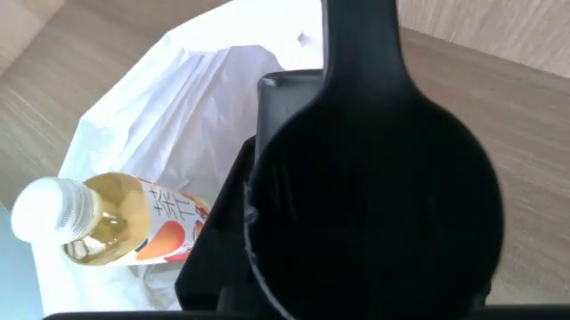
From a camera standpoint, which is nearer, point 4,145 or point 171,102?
point 171,102

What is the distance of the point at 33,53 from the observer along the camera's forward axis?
0.487 metres

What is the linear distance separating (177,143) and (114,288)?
0.158 metres

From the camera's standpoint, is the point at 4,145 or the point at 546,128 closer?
the point at 546,128

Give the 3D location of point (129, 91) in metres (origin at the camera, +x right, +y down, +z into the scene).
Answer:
(-0.144, -0.062, 0.268)

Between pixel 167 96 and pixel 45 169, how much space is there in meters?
0.240

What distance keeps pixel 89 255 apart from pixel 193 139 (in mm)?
157

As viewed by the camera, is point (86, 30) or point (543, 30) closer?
point (543, 30)

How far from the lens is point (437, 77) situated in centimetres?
32.1

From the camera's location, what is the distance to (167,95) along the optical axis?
29.3 centimetres

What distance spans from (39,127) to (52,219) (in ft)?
1.108

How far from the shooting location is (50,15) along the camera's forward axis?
1.686 feet

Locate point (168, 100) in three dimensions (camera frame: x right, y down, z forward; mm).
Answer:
(-119, -59, 298)

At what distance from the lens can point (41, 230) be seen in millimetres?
171

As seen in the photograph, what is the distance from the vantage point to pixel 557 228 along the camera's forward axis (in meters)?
0.246

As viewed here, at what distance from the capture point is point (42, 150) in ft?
1.321

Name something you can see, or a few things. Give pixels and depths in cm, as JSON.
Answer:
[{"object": "bottle", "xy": [107, 222], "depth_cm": 20.2}, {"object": "bag", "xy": [206, 107], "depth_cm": 32.3}]

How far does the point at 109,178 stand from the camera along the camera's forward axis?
210 millimetres
